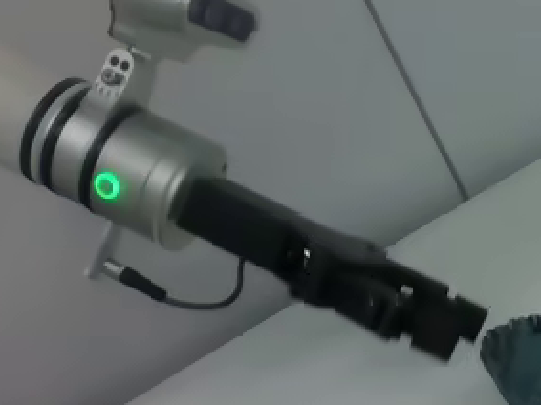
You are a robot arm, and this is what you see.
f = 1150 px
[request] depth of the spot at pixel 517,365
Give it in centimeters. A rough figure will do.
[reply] 57
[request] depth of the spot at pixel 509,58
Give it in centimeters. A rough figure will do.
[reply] 86
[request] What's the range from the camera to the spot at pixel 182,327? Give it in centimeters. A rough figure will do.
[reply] 88
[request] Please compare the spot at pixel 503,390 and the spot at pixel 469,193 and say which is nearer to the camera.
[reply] spot at pixel 503,390
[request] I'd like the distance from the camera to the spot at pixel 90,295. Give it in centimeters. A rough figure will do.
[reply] 86
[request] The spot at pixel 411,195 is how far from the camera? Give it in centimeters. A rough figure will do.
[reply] 88
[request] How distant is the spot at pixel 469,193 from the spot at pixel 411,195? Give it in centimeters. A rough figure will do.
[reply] 5
